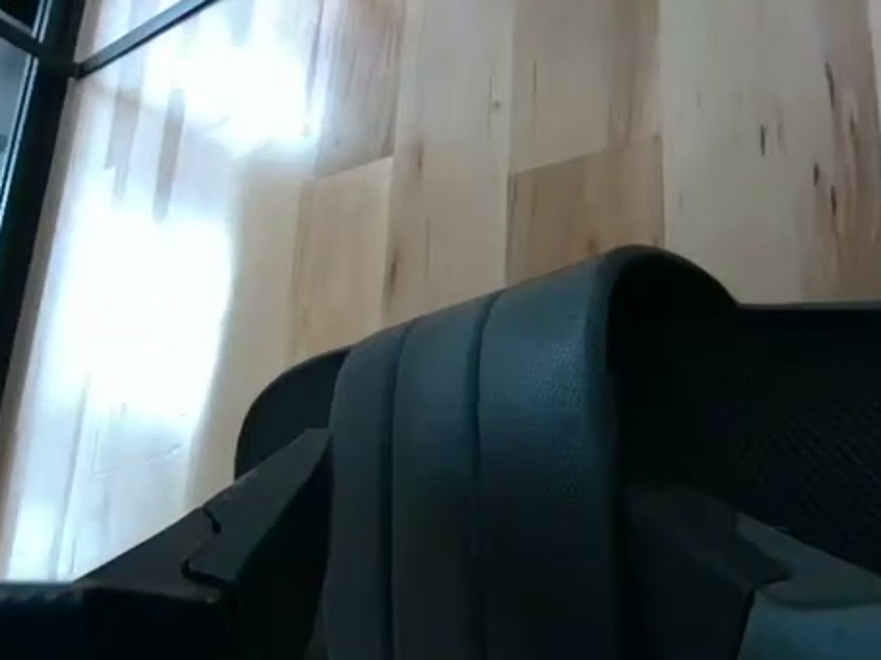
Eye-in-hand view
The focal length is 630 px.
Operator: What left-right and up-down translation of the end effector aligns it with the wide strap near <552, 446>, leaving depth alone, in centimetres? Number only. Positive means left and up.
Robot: -1.2, +1.2
